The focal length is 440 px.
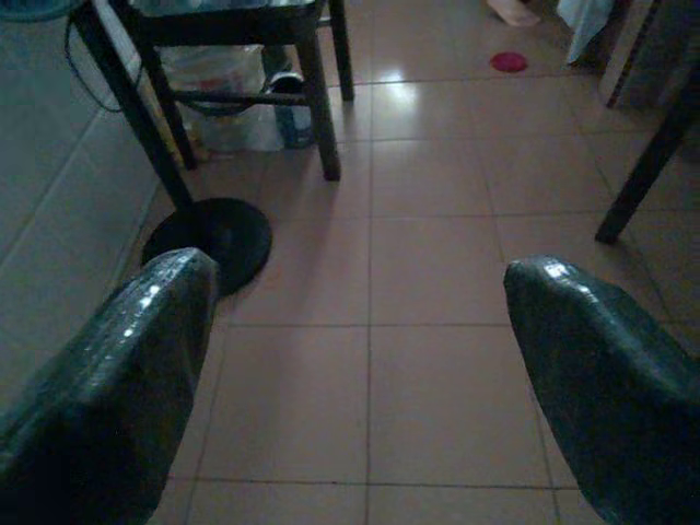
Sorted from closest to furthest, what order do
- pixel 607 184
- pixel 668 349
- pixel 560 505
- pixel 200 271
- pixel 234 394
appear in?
pixel 668 349 → pixel 200 271 → pixel 560 505 → pixel 234 394 → pixel 607 184

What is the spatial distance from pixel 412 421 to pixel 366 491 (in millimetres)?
138

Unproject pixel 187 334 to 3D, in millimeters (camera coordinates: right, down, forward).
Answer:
(-30, 14, 82)

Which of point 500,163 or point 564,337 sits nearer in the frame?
point 564,337

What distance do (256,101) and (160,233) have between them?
1.234 ft

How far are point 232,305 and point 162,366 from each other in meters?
0.912

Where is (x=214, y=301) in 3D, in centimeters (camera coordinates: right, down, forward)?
(-3.1, 1.0, 10.1)

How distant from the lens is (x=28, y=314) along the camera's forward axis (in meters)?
0.760

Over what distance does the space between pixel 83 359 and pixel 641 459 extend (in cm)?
7.9

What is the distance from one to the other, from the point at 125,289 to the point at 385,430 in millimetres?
770

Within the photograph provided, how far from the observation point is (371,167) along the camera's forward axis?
1.154 m

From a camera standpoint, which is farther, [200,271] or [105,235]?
[105,235]

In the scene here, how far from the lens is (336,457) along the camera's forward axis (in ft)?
2.496

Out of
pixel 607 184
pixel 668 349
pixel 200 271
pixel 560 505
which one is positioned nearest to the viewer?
pixel 668 349

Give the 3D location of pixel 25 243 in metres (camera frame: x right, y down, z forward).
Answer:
(-0.558, -0.023, 0.759)

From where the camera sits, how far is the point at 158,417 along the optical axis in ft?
0.232

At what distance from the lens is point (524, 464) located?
2.370ft

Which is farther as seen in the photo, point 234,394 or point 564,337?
point 234,394

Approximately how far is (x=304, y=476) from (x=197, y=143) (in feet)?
2.830

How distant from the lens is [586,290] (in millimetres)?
74

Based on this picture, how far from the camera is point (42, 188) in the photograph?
2.609 ft

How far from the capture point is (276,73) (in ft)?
3.769

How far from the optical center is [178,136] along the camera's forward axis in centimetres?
108.2
